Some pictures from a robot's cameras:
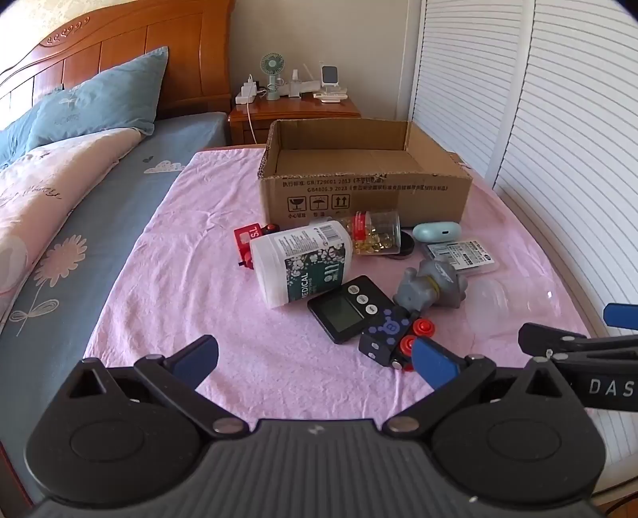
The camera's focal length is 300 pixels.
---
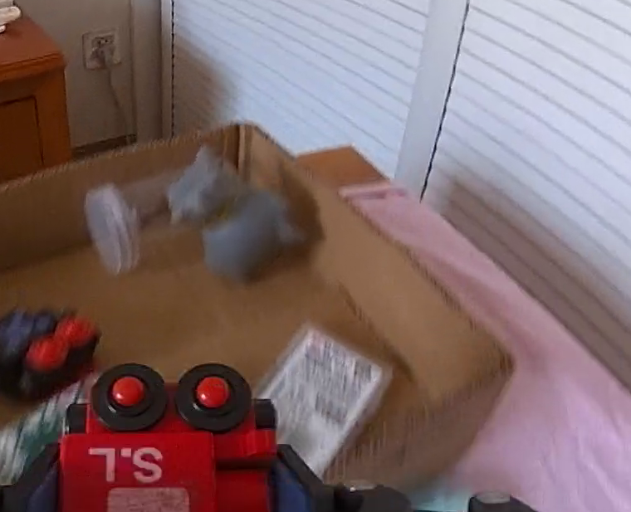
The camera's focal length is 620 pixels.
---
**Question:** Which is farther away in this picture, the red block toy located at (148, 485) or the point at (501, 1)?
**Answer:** point at (501, 1)

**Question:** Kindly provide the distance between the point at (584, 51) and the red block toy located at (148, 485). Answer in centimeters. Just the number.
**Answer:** 53.9

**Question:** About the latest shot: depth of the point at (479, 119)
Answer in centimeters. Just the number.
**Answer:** 64.0

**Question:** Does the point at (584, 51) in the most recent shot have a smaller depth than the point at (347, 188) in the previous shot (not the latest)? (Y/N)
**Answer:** N

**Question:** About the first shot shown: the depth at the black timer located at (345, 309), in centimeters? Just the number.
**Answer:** 26.1

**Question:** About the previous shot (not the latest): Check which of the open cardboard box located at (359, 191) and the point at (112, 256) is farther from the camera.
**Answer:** point at (112, 256)

